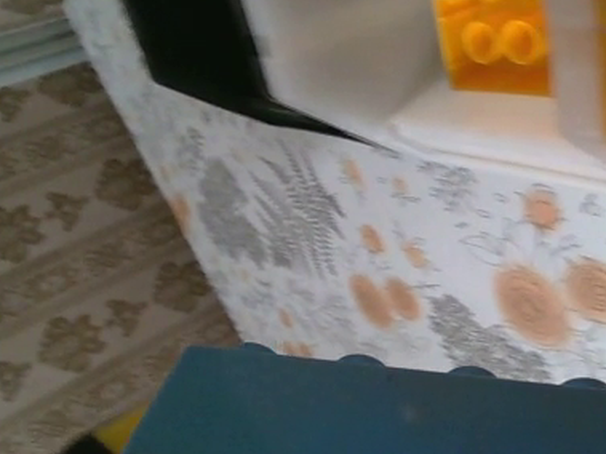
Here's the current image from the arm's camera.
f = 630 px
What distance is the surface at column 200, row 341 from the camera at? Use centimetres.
79.5 cm
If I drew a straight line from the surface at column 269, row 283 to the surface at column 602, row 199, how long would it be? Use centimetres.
37.9 cm
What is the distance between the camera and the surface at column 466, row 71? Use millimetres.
201 mm
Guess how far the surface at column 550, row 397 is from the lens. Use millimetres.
74 mm
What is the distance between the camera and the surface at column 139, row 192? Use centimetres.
80.2 cm
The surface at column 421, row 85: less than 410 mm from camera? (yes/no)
Yes
